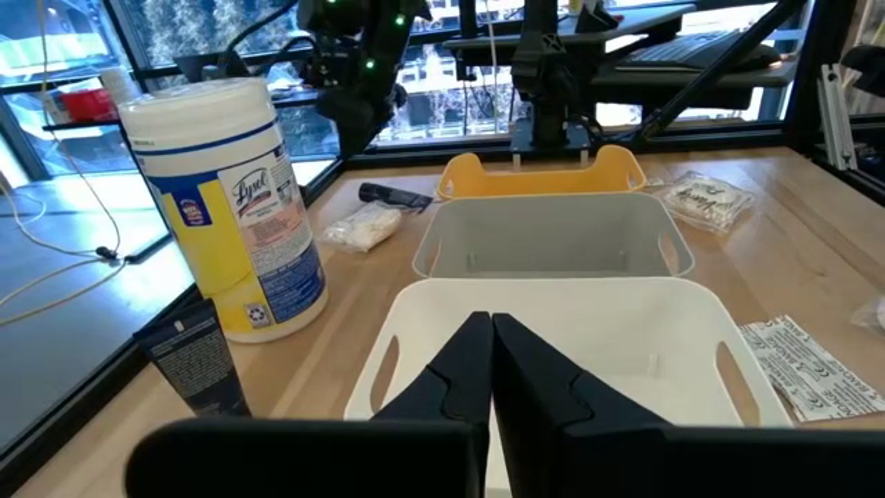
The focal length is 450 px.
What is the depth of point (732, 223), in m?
0.49
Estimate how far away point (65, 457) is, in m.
0.32
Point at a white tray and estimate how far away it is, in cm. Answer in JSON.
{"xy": [640, 329], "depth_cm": 28.9}
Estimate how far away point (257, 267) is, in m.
0.37
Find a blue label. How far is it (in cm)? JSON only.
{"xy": [293, 284], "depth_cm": 39.4}
